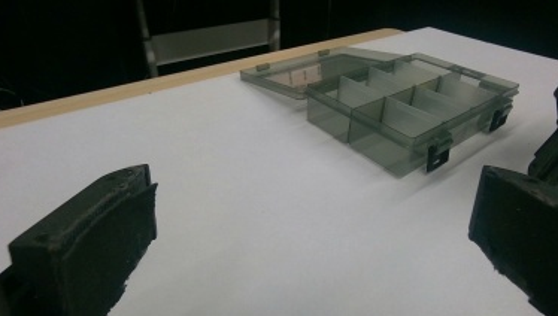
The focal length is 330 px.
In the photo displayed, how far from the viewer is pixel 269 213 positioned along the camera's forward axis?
0.805ft

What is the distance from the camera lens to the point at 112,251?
70 mm

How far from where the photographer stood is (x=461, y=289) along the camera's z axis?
0.196 meters

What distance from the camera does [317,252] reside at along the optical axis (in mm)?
218

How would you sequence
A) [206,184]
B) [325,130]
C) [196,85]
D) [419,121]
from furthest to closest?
[196,85] > [325,130] > [419,121] > [206,184]

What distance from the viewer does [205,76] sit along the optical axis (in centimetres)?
49.0

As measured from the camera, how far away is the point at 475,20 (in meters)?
0.925

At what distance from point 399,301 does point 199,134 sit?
0.235m

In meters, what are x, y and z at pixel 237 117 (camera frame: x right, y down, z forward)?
(-0.045, -0.046, 0.360)

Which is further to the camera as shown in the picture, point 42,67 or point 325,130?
point 42,67

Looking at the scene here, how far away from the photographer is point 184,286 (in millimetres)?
197

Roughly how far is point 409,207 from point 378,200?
0.024m

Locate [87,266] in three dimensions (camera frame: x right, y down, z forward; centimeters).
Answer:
(-3.6, 2.1, 6.2)

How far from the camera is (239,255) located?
215mm

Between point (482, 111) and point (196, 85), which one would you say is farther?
point (196, 85)

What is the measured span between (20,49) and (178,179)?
4.061ft

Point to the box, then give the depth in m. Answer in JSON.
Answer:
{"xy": [406, 111], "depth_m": 0.300}

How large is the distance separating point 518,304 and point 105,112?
15.88 inches
